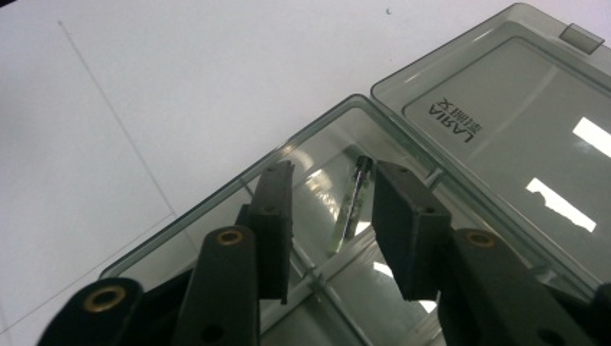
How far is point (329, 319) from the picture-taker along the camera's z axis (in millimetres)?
137

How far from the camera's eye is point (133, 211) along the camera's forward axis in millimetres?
169

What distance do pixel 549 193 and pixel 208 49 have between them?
219 mm

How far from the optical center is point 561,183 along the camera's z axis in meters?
0.155

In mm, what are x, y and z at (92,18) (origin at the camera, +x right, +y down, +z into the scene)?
(-163, -119, 238)

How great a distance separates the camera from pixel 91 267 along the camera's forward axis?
158 millimetres

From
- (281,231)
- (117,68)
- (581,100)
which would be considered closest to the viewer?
(281,231)

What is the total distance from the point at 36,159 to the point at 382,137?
0.206 metres

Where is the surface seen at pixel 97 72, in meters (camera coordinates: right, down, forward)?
(-0.143, -0.069, 0.214)

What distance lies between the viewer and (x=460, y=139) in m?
0.165

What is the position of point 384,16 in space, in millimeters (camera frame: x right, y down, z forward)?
(54, -107, 214)

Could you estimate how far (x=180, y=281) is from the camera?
67mm

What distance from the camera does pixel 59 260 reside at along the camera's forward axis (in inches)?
6.33

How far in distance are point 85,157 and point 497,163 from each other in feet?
0.762

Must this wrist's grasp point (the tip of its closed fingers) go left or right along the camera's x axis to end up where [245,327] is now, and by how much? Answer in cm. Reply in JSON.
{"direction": "left", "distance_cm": 1.8}

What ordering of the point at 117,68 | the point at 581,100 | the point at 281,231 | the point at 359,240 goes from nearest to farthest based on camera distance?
the point at 281,231, the point at 359,240, the point at 581,100, the point at 117,68

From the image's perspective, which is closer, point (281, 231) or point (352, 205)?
point (281, 231)

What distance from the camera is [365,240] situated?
0.491 feet

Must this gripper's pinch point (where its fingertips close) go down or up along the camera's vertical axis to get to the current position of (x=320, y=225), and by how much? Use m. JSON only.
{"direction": "down", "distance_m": 0.020}

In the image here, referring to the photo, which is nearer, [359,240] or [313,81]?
[359,240]

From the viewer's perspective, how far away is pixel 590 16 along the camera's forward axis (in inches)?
7.88

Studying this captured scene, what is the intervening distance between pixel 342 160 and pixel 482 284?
118mm

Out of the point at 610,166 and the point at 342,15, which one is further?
the point at 342,15

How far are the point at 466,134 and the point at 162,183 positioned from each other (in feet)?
0.550

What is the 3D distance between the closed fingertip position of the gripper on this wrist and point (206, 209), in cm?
5.2

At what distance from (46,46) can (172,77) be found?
0.109 metres

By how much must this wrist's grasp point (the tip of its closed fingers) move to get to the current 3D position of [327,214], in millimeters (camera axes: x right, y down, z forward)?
(3, 14, 47)
